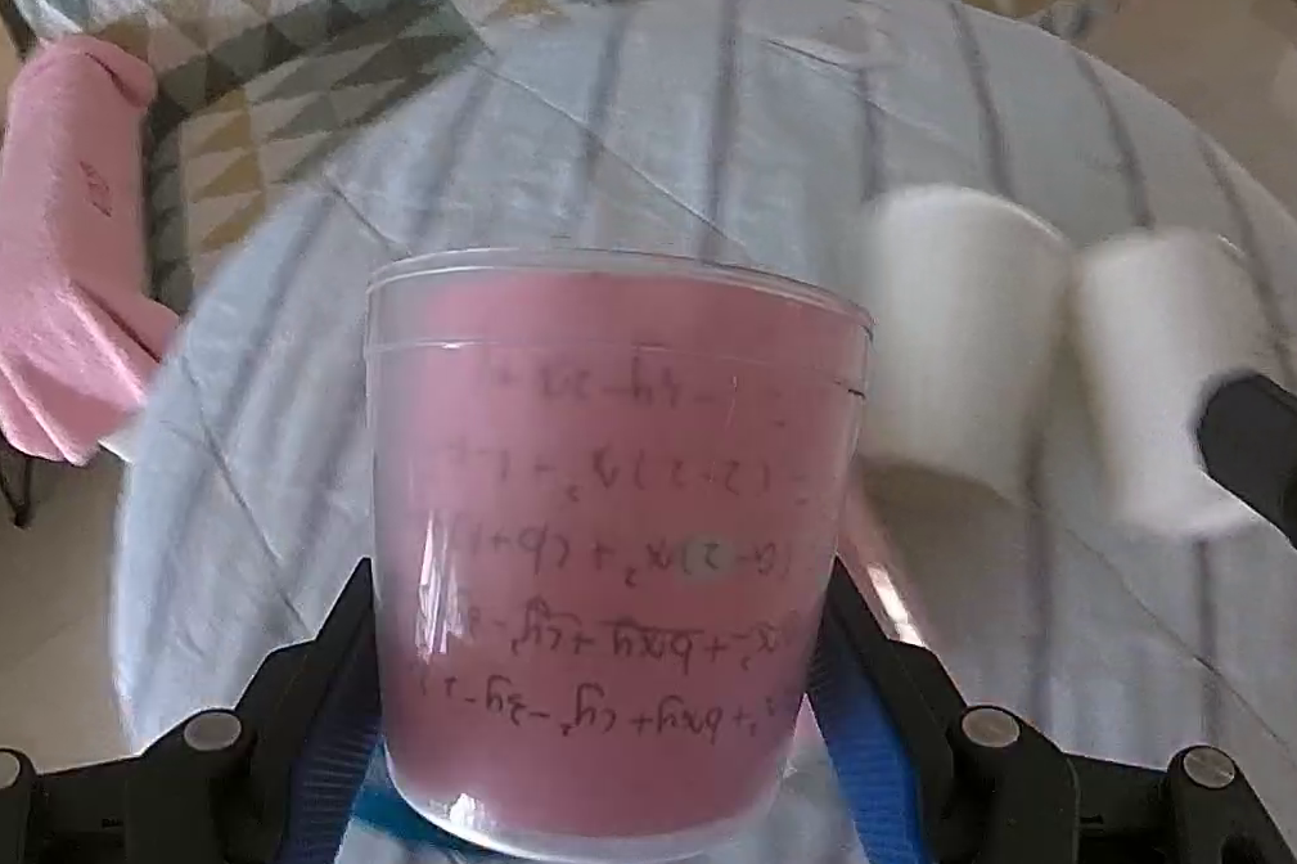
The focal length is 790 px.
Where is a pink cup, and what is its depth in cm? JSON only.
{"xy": [615, 448], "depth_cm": 8.0}
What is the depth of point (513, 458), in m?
0.081
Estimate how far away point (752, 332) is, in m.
0.083
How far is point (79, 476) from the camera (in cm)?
120.3
